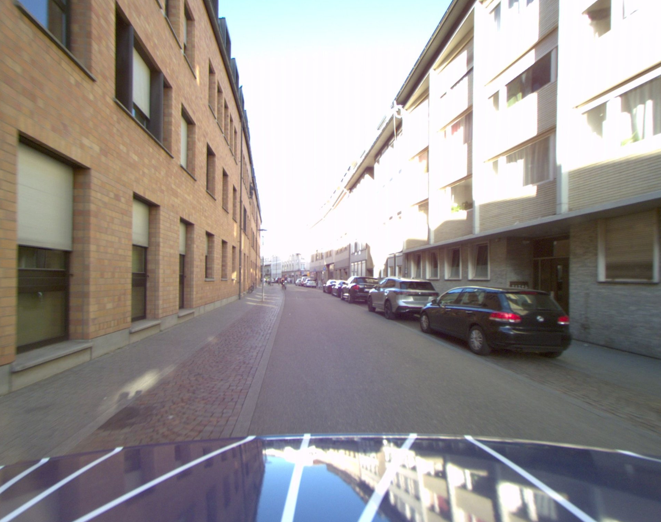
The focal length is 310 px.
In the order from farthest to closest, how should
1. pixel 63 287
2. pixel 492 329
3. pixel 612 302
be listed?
pixel 612 302
pixel 492 329
pixel 63 287

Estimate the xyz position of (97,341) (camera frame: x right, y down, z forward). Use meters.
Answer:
(-4.51, 1.56, 5.64)

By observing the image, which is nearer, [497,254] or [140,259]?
[140,259]

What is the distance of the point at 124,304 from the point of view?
260 inches

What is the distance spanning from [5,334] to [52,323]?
1612mm

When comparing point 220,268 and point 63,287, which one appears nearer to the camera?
point 63,287

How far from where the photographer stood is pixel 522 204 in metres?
10.2

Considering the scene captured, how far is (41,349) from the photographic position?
491 centimetres

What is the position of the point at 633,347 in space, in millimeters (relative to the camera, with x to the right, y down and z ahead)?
(6458, 1879, 7164)

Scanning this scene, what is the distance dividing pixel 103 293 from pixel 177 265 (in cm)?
391

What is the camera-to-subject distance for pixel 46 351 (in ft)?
15.9

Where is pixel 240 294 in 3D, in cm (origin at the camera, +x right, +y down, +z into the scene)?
(-622, 228, 2082)

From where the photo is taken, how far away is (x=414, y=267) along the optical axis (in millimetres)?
18645

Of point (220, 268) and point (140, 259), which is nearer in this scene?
point (140, 259)

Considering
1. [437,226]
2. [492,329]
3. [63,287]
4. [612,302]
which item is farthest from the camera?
[437,226]

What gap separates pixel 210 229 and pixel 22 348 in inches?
372

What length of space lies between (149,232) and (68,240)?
303 cm

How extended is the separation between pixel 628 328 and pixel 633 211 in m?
2.60

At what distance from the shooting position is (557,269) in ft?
34.0

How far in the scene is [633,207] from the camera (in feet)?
21.7

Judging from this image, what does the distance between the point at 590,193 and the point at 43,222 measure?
11.1 m

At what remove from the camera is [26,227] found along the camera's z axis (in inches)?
174

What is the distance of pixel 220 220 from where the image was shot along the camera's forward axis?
15.5 metres
